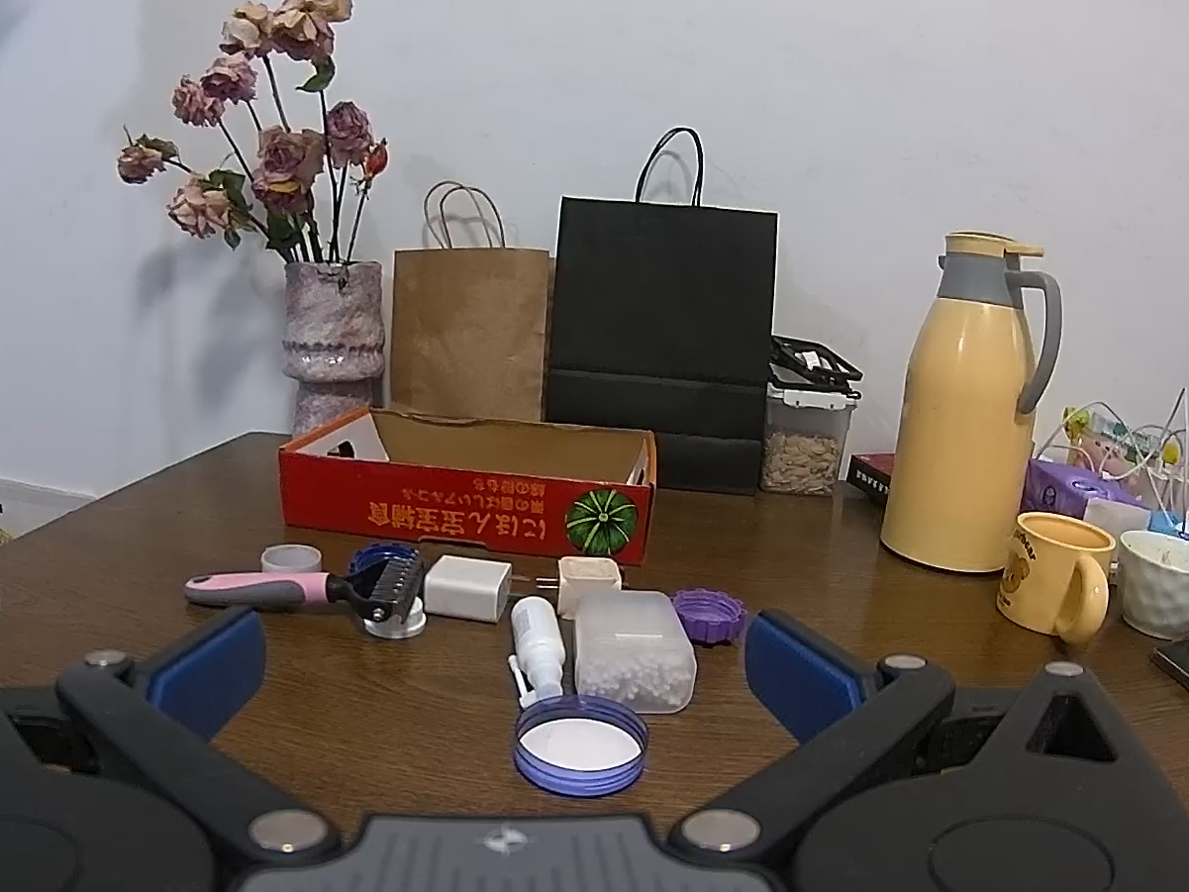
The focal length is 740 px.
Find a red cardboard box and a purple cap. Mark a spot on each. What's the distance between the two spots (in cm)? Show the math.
Red cardboard box: at (468, 514), depth ~ 61.2 cm
Purple cap: at (710, 616), depth ~ 46.5 cm
Offset across the image ~ 17.5 cm
Depth offset = 61.2 - 46.5 = 14.7 cm
Straight-line distance = sqrt(offset across the image**2 + depth offset**2) = sqrt(17.5**2 + 14.7**2) = 22.9 cm
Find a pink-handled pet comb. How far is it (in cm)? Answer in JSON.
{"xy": [297, 588], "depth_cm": 46.8}
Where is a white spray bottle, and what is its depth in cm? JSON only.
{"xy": [538, 644], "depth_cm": 41.2}
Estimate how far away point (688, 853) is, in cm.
5.4
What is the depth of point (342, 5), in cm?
62.4
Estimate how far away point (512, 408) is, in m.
0.886
